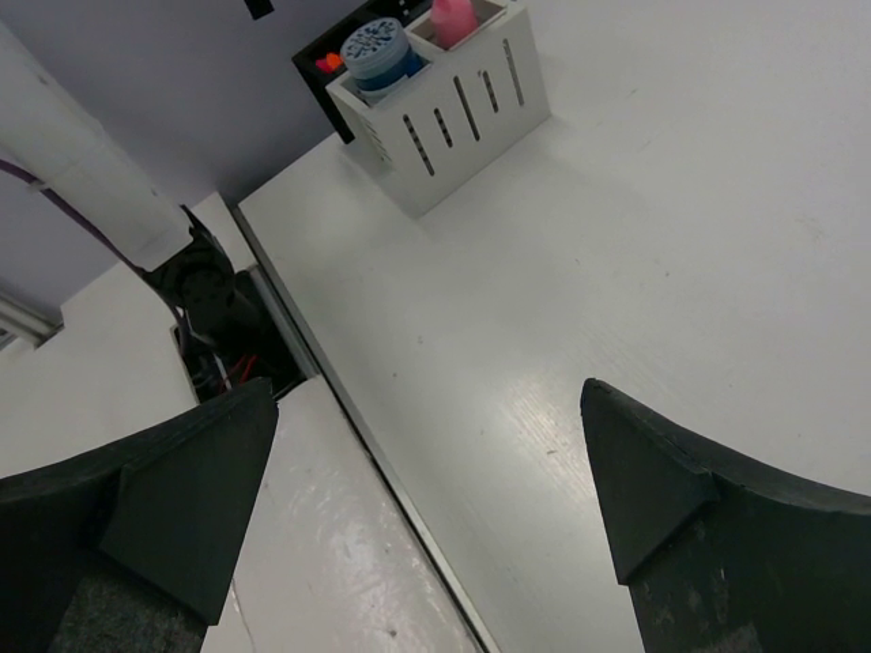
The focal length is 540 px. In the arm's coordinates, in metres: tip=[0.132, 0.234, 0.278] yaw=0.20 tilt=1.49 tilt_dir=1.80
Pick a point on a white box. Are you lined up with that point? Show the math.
White box: at (449, 121)
Going straight down, the gripper lands at: (584, 567)
Offset right in the picture ~ -0.062 m
Offset up in the picture ~ 0.401 m
Picture right, in the arm's axes = (cos(yaw), sin(yaw)) = (cos(0.20), sin(0.20)) = (0.980, 0.199)
Picture up, in the arm's axes = (-sin(yaw), cos(yaw)) = (-0.199, 0.980)
Move = offset right * picture right + offset up * picture up = -0.062 * (0.980, 0.199) + 0.401 * (-0.199, 0.980) = (-0.141, 0.381) m
New position = tip + move = (0.132, 0.234) + (-0.141, 0.381) = (-0.009, 0.615) m
Length of the move = sqrt((-0.141)**2 + 0.381**2) = 0.406 m
Lined up (within 0.02 m)? 0.406 >= 0.02, so no
